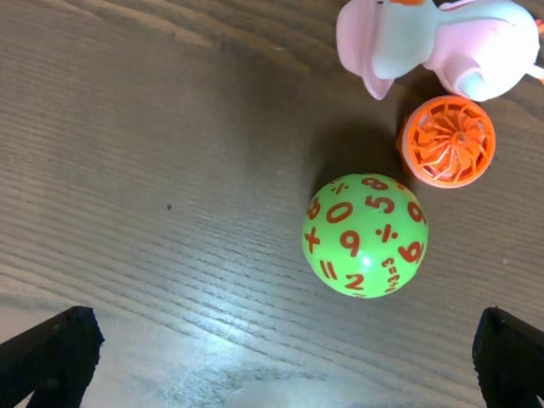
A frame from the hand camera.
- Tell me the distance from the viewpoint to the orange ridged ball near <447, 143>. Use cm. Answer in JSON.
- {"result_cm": 21.8}
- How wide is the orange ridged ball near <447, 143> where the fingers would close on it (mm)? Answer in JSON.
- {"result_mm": 52}
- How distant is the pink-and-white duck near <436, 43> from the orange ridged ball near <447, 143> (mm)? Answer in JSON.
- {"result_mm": 53}
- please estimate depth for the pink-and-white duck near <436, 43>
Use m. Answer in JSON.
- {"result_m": 0.203}
